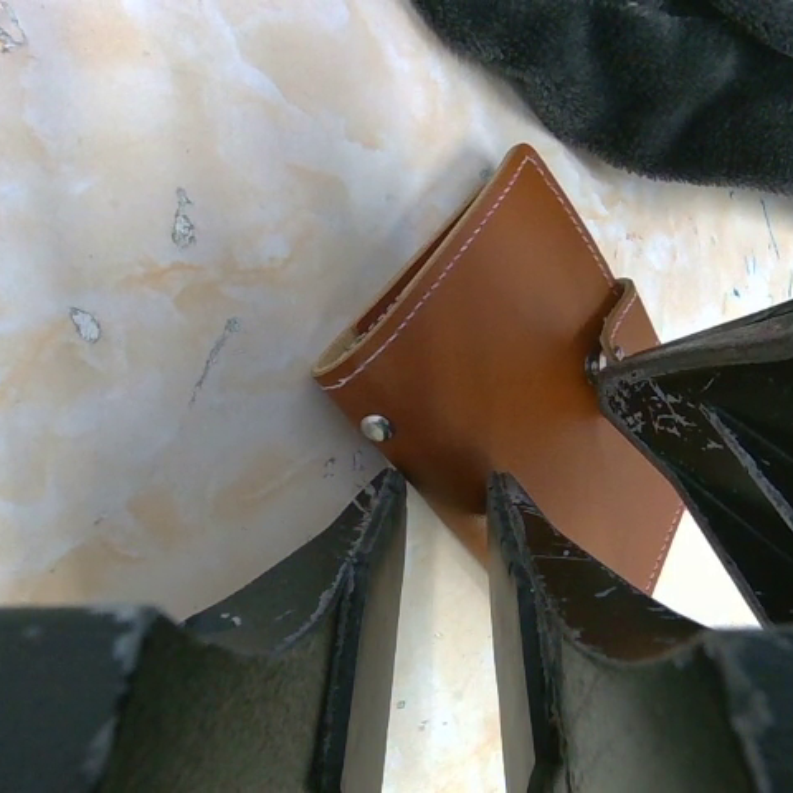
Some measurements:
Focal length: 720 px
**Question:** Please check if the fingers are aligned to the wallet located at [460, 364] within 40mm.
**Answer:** Yes.

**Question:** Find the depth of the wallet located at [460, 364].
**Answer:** ~147mm.

